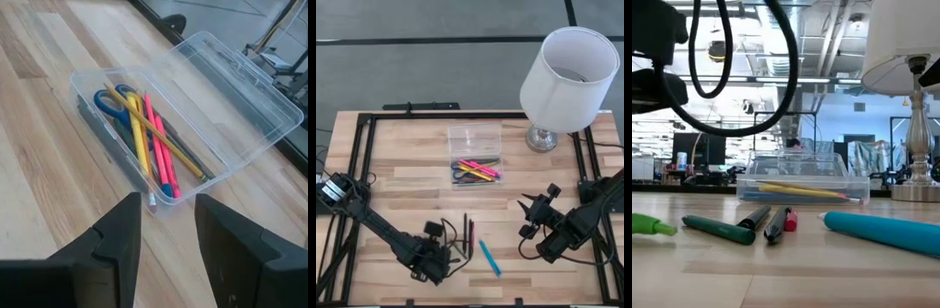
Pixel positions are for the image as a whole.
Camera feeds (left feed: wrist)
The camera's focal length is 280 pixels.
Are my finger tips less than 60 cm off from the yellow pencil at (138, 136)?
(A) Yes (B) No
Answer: (A)
